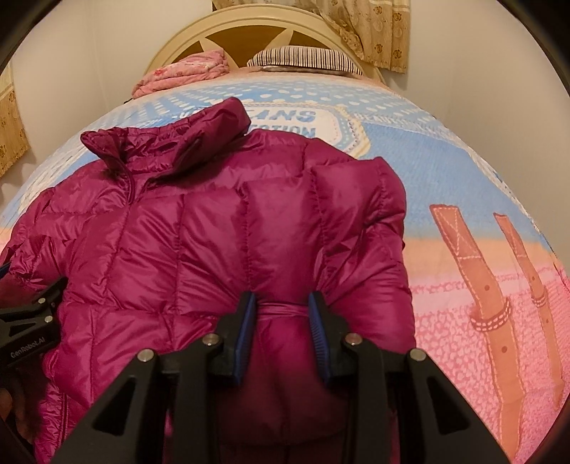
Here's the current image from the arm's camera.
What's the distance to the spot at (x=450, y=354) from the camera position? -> 0.090 metres.
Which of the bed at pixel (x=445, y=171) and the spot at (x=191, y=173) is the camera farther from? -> The bed at pixel (x=445, y=171).
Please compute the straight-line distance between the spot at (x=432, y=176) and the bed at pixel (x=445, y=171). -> 0.045 metres.
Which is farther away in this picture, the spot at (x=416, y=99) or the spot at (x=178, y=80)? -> The spot at (x=416, y=99).
